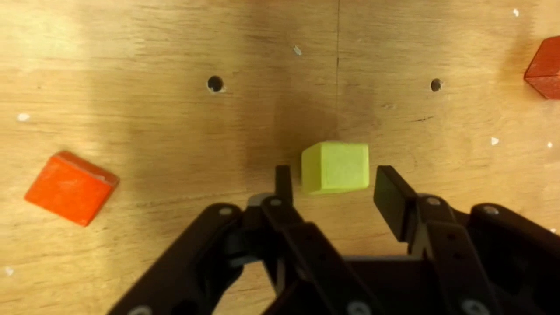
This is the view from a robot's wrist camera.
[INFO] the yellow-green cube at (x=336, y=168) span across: 0.031 m
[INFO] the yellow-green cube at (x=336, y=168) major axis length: 0.043 m
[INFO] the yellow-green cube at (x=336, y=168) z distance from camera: 0.188 m
